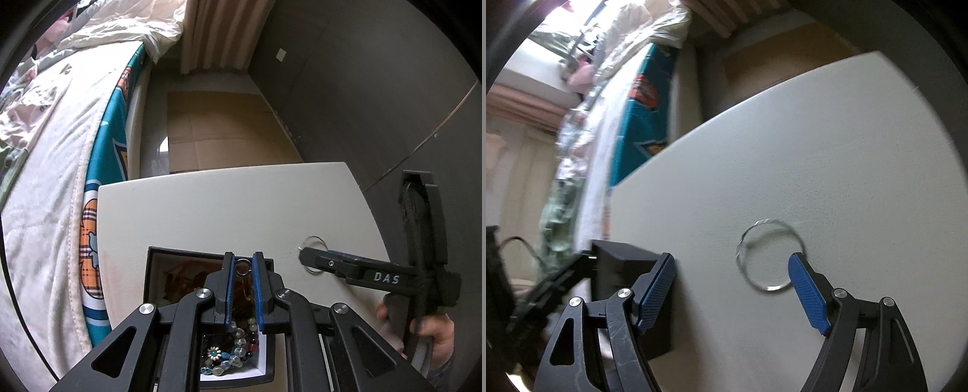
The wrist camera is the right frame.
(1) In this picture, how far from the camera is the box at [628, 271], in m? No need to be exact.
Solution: 0.13 m
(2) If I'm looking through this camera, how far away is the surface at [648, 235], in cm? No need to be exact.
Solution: 21 cm
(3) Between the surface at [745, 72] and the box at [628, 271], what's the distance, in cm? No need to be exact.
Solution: 102 cm
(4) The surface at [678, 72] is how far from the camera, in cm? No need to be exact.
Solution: 65 cm
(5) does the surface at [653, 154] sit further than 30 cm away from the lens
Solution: yes
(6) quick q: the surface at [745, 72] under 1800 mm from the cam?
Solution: yes
